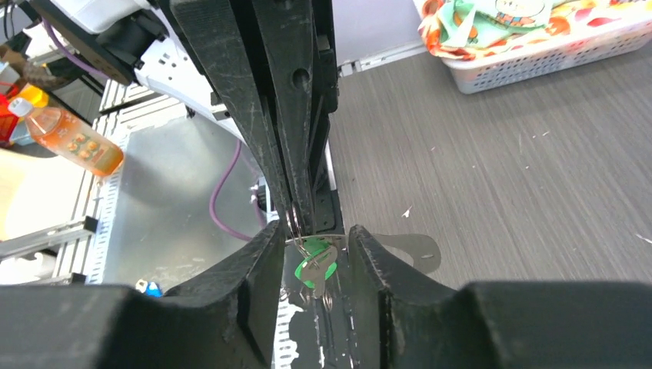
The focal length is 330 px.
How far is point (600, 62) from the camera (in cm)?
53.2
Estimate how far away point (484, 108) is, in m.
0.555
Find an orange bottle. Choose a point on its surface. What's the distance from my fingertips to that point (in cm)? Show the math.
Where the fingertips would meet: at (315, 229), depth ≈ 14.9 cm
Orange bottle: at (60, 131), depth ≈ 61.2 cm
Forward = object depth − fingertip depth = 61.2 − 14.9 = 46.3 cm
Right of the fingertips ≈ -48.4 cm
Down from the fingertips ≈ -12.5 cm
Total distance = √(forward² + right² + down²) = √(46.3² + (-48.4)² + (-12.5)²) = 68.1 cm
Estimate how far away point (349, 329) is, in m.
0.459
